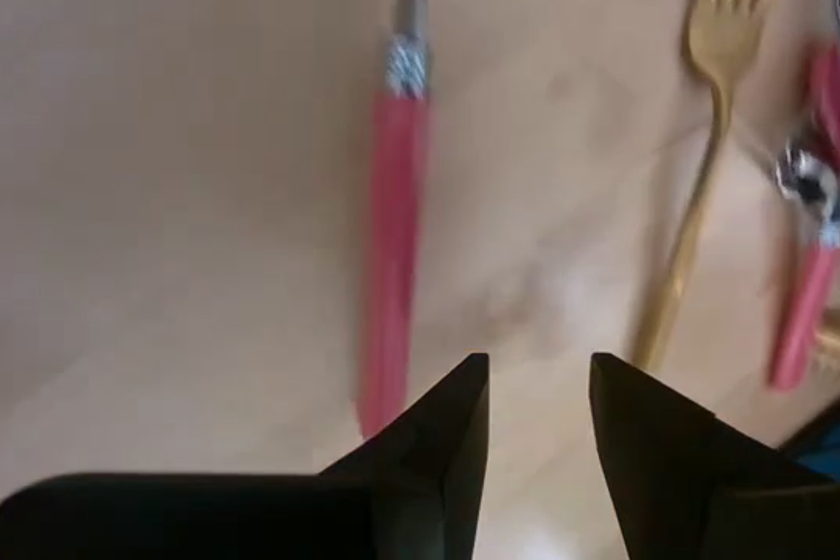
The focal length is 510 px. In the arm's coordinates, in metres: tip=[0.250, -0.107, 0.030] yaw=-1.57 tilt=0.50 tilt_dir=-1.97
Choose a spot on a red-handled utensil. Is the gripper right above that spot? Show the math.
Red-handled utensil: at (395, 234)
Where the gripper would land: (460, 285)
Offset right in the image: about -0.019 m
Offset up in the image: about 0.022 m
Image right, in the arm's axes = (cos(yaw), sin(yaw)) = (cos(-1.57), sin(-1.57)) = (0.001, -1.000)
Image up, in the arm's axes = (-sin(yaw), cos(yaw)) = (1.000, 0.001)
Move = offset right * image right + offset up * image up = -0.019 * (0.001, -1.000) + 0.022 * (1.000, 0.001) = (0.022, 0.019) m
New position = tip + move = (0.250, -0.107) + (0.022, 0.019) = (0.272, -0.088) m
Distance to move = sqrt(0.022^2 + 0.019^2) = 0.029 m
Lined up (within 0.02 m)? 0.029 >= 0.02, so no
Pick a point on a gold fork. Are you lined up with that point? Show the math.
Gold fork: at (702, 189)
Where the gripper would land: (460, 285)
Offset right in the image: about 0.083 m
Offset up in the image: about 0.016 m
Image right, in the arm's axes = (cos(yaw), sin(yaw)) = (cos(-1.57), sin(-1.57)) = (0.001, -1.000)
Image up, in the arm's axes = (-sin(yaw), cos(yaw)) = (1.000, 0.001)
Move = offset right * image right + offset up * image up = 0.083 * (0.001, -1.000) + 0.016 * (1.000, 0.001) = (0.016, -0.083) m
New position = tip + move = (0.250, -0.107) + (0.016, -0.083) = (0.266, -0.190) m
Distance to move = sqrt(0.016^2 + (-0.083)^2) = 0.085 m
Lined up (within 0.02 m)? 0.085 >= 0.02, so no
